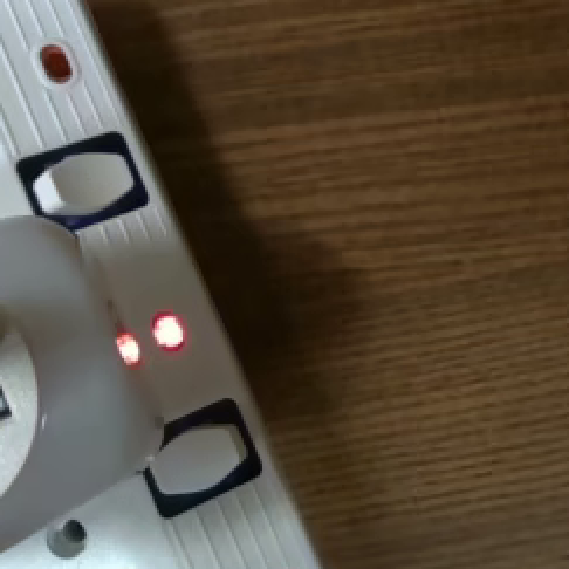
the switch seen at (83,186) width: 0.011 m.
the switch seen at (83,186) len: 0.018 m.
